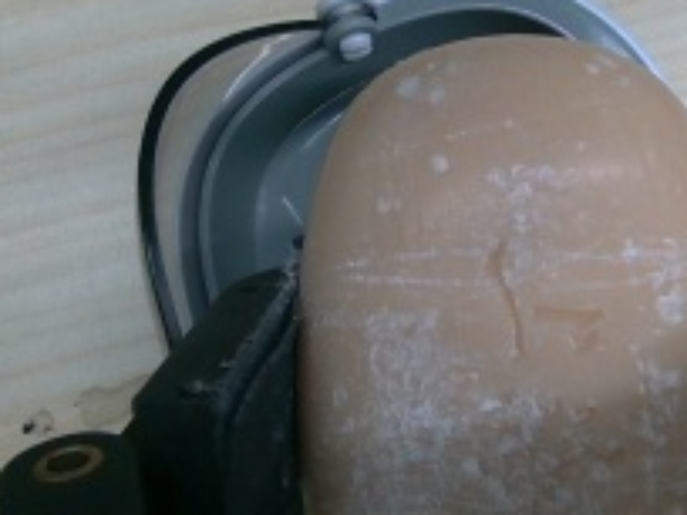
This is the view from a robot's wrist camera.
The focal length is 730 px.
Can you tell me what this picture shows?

A close-up of a worn, rounded tan object with white marks, next to a black mechanical part, in front of a round grey container on a pale wood-look surface.

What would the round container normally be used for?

Holding things

At what distance from the camera does the point at (527, 358) appear, in inches?

~2.9 inches

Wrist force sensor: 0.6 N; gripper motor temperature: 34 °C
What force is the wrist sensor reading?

0.6 N

How far does the spot at pixel (95, 338) lie from the point of view of this shot, in inches?

~6.3 inches

What's the distance from my viewpoint to the spot at pixel (412, 143), in inches?

~3.4 inches

What's the depth of the spot at pixel (523, 483) in this frame, in inches?

~2.8 inches

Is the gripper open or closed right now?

Can't tell from this view

